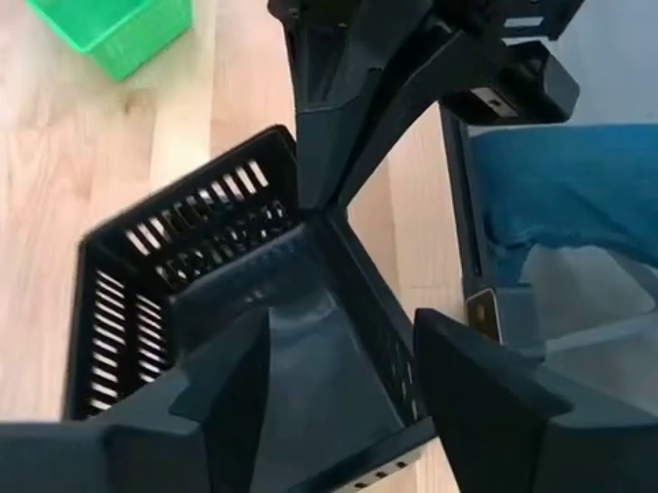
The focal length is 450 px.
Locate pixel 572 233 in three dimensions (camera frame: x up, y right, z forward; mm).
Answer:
(16, 292, 551)

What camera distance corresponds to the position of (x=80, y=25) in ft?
1.264

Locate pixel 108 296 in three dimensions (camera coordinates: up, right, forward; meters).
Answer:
(-0.026, -0.114, 0.222)

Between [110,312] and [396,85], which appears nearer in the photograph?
[396,85]

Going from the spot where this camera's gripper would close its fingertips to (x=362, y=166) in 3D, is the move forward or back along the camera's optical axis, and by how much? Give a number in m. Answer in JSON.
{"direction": "forward", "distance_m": 0.051}

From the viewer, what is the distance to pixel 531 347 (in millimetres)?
254

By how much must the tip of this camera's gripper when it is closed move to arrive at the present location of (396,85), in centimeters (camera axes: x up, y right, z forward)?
(7.7, 2.0, 4.8)

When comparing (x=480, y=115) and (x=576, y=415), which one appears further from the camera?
(x=480, y=115)

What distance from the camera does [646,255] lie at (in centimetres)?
53.0

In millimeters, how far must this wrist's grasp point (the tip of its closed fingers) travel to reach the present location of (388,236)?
223

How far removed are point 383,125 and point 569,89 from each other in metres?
0.086

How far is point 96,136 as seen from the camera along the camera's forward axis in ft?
1.156

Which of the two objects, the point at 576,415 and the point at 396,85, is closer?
the point at 576,415

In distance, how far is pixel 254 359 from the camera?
3.22 inches

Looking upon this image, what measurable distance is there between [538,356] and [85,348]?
0.235 m

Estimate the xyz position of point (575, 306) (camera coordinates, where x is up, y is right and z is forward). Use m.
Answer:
(-0.142, 0.581, 1.081)

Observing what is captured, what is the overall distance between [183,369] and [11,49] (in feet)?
1.477

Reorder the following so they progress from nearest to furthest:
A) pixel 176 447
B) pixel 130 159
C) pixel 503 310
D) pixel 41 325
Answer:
pixel 176 447
pixel 503 310
pixel 41 325
pixel 130 159

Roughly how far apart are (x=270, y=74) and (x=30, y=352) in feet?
0.924

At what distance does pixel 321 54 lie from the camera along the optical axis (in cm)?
15.5

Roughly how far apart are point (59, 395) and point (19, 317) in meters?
0.067

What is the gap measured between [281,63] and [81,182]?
19.1 cm

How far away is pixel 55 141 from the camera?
1.152 feet

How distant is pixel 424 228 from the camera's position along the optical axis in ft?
1.083

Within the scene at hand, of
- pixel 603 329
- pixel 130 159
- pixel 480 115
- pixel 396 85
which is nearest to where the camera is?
pixel 396 85

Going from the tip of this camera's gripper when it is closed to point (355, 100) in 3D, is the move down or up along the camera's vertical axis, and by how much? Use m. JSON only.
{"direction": "up", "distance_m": 0.069}

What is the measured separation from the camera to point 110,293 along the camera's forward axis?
224 millimetres
